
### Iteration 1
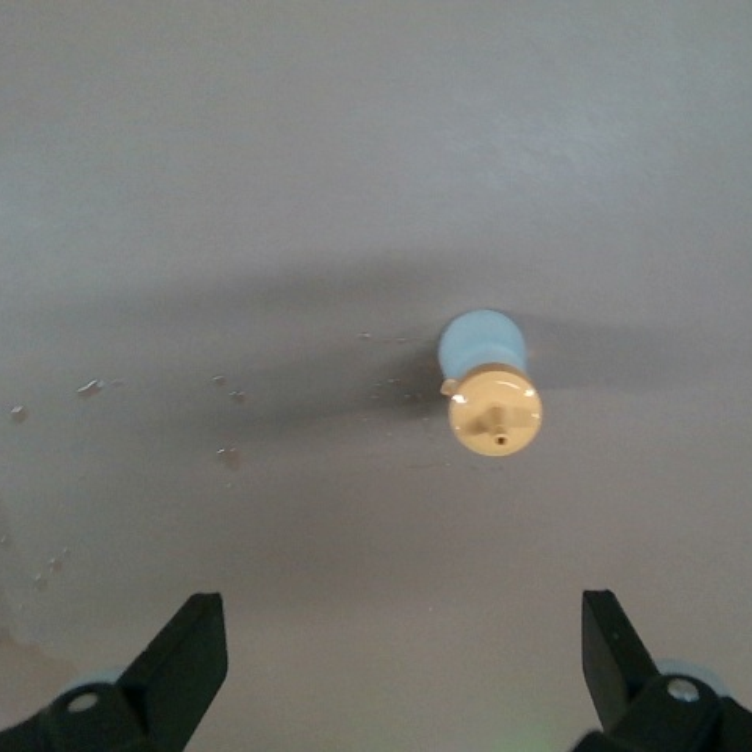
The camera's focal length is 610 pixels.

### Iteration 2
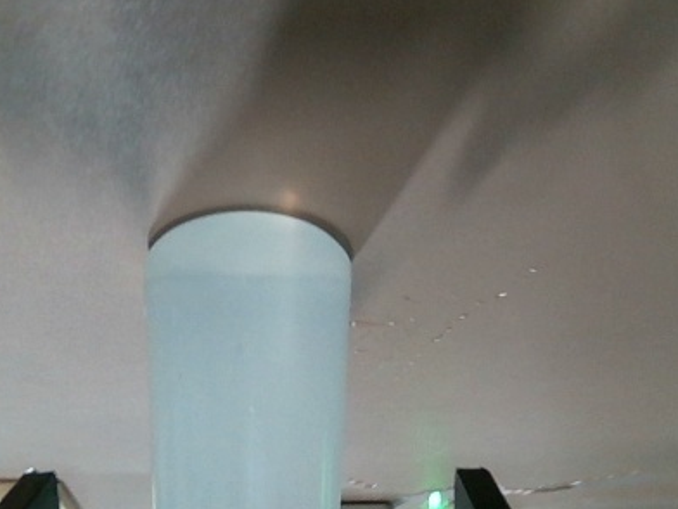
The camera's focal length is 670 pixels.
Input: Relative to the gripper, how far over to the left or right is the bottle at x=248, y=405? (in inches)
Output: left by 0.2 in
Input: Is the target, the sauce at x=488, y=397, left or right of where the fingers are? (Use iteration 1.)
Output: right
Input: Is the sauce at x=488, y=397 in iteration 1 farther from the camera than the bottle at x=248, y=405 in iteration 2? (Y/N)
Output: Y
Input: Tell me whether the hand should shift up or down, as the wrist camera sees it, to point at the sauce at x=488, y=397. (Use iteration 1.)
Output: up
